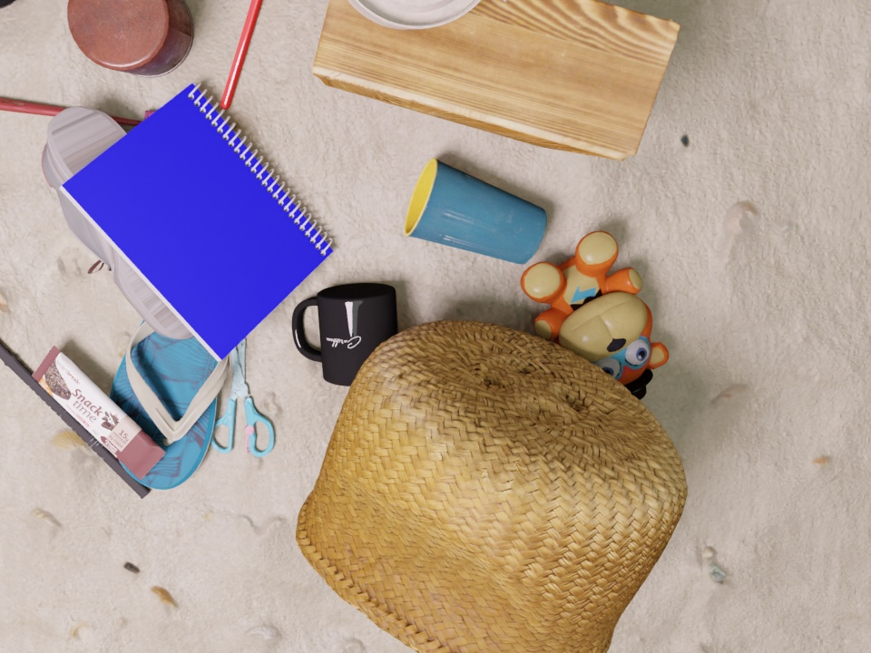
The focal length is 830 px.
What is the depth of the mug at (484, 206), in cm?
80.5
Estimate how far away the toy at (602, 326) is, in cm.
82.3
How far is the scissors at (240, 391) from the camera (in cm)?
88.8
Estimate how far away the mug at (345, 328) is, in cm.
83.8
